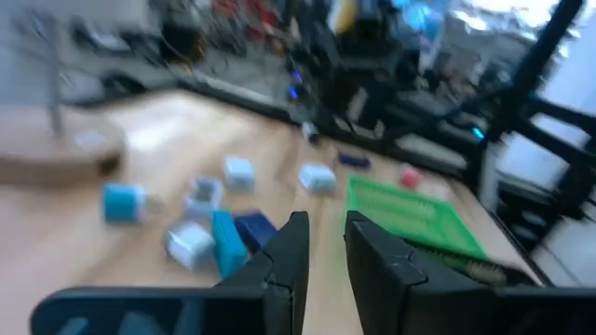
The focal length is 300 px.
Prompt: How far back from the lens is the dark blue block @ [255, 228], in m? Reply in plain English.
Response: The range from the camera to the dark blue block @ [255, 228] is 0.316 metres.

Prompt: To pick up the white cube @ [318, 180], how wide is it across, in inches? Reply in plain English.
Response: The width of the white cube @ [318, 180] is 2.3 inches.

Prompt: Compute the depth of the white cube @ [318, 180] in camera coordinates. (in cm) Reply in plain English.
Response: From where the picture was taken, the white cube @ [318, 180] is about 45.2 centimetres away.

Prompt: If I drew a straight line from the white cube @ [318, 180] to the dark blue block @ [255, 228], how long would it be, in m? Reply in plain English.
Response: The vector from the white cube @ [318, 180] to the dark blue block @ [255, 228] has a length of 0.161 metres.

